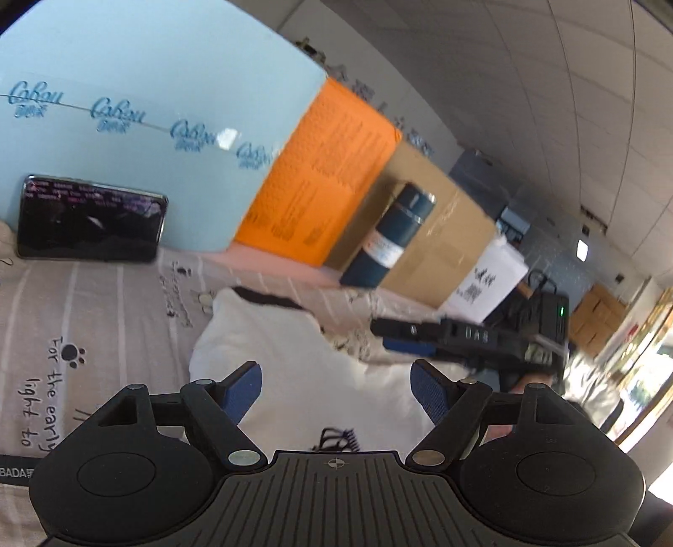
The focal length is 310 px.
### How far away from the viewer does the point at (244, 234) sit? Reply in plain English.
From the viewpoint of this photo, the point at (244, 234) is 46.3 cm away.

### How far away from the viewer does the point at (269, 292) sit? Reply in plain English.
From the viewpoint of this photo, the point at (269, 292) is 38.8 cm away.

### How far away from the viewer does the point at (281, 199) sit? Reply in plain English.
From the viewpoint of this photo, the point at (281, 199) is 45.8 cm away.

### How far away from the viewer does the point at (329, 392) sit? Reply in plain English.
From the viewpoint of this photo, the point at (329, 392) is 26.4 cm away.

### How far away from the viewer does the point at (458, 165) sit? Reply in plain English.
From the viewpoint of this photo, the point at (458, 165) is 572.8 cm away.

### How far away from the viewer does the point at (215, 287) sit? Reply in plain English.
From the viewpoint of this photo, the point at (215, 287) is 32.5 cm away.

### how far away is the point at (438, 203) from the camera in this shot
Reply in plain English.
In camera coordinates, the point at (438, 203) has a depth of 60.7 cm.

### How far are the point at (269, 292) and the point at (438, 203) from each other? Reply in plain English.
The point at (269, 292) and the point at (438, 203) sit about 40.8 cm from each other.

